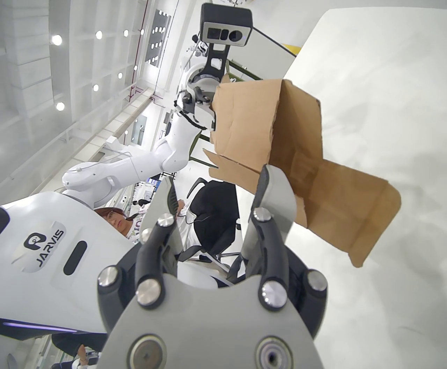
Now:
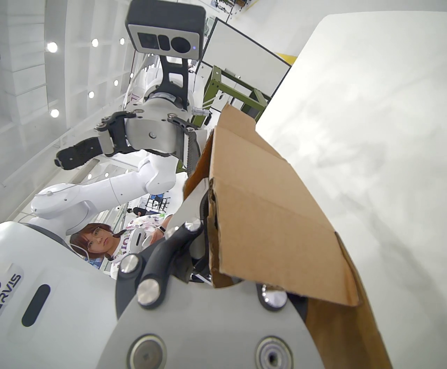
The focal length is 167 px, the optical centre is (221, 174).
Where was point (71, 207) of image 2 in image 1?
[99, 181]
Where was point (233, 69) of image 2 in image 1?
[240, 60]
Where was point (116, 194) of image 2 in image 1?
[136, 171]
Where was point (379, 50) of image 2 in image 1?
[370, 40]
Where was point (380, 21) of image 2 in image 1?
[372, 15]
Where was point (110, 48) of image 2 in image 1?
[114, 40]
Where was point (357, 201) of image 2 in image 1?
[348, 162]
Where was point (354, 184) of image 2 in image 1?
[347, 149]
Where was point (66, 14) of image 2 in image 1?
[71, 7]
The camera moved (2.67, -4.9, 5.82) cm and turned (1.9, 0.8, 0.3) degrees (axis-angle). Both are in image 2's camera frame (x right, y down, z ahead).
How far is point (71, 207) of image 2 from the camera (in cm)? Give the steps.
In image 1: (99, 181)
Lens distortion: too large to triangulate
Depth by eye ≈ 42.8 cm
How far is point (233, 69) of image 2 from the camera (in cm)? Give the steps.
In image 1: (240, 60)
Lens distortion: small
Corrected for the turn = (240, 60) rotated by (-1.9, -0.8, -0.3) degrees = (237, 68)
Disparity in x = 237 − 233 = 4 px, too small to triangulate
Depth by eye ≈ 136.8 cm
